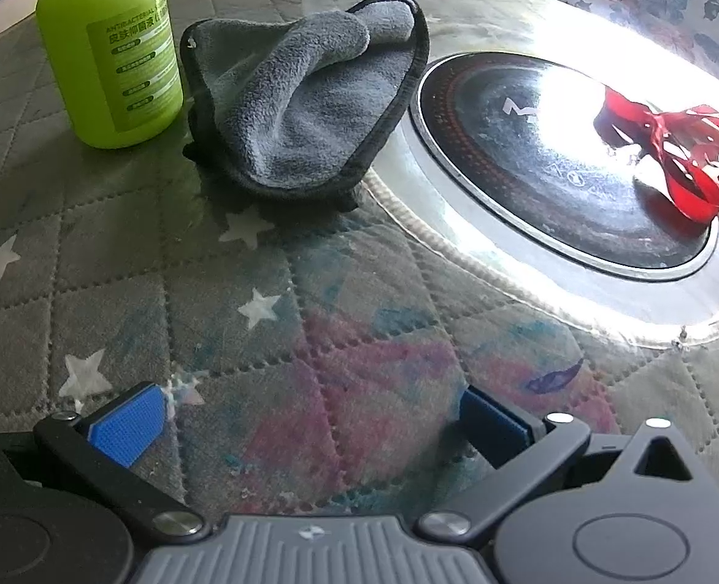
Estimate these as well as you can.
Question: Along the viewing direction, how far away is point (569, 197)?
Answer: Around 23.8cm.

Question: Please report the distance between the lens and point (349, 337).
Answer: Roughly 17.2cm.

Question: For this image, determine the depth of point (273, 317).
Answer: Roughly 17.4cm.

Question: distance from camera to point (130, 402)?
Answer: I'd say 10.5cm.

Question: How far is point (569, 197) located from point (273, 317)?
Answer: Estimated: 17.9cm.

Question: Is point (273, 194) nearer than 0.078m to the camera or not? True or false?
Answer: False

